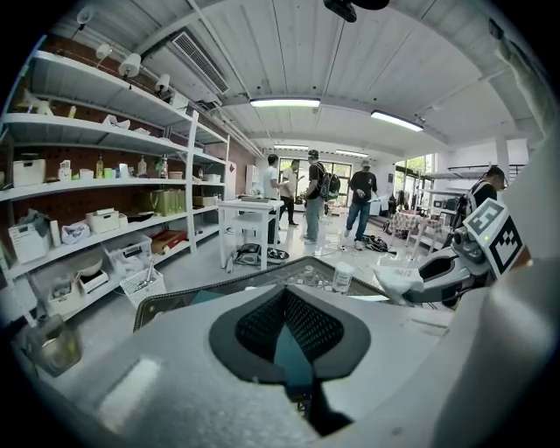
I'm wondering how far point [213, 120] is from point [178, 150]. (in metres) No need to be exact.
About 1.7 m
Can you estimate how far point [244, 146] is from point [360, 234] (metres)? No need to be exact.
About 4.4 m
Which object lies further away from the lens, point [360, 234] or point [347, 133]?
Point [347, 133]
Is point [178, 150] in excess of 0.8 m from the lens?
Yes
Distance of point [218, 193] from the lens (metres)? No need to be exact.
About 2.5 m
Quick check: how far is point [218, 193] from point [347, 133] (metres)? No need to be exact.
About 3.9 m
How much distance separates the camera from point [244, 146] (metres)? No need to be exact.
About 4.2 m
